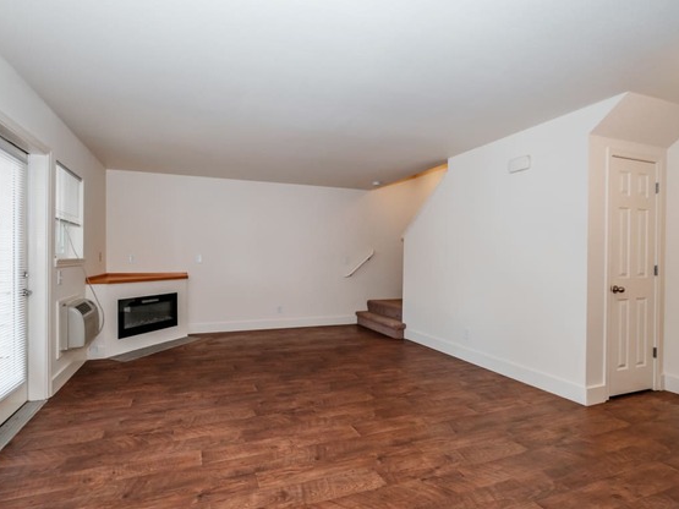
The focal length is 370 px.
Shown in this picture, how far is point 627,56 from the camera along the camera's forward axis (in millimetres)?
2325

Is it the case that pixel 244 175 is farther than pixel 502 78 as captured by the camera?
Yes

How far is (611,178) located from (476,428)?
2.39 meters

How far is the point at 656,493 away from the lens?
79.7 inches

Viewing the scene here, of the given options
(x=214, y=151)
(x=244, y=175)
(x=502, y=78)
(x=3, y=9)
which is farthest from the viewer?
(x=244, y=175)

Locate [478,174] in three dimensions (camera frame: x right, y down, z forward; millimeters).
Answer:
(1567, -904, 4291)

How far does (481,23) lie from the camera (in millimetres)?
1971

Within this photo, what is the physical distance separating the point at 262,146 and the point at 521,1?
2907mm

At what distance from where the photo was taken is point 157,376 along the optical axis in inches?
146

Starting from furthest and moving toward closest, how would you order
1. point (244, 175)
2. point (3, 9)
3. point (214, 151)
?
1. point (244, 175)
2. point (214, 151)
3. point (3, 9)

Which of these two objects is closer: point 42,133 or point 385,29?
point 385,29

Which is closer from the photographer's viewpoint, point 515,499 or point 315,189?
point 515,499

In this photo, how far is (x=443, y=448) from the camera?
2424mm

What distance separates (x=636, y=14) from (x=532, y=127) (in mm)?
1773

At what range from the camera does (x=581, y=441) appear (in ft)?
8.42

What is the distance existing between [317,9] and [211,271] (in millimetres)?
4725

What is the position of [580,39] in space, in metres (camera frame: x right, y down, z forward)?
(1.33, -1.19, 2.13)

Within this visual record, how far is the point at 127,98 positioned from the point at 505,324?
13.3 feet

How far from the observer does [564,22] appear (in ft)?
6.46

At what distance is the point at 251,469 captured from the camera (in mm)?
2128

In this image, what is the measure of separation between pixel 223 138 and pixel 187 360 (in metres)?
2.54

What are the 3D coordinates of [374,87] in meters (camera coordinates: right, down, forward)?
(0.25, -1.20, 2.71)

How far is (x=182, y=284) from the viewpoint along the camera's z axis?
17.7 feet
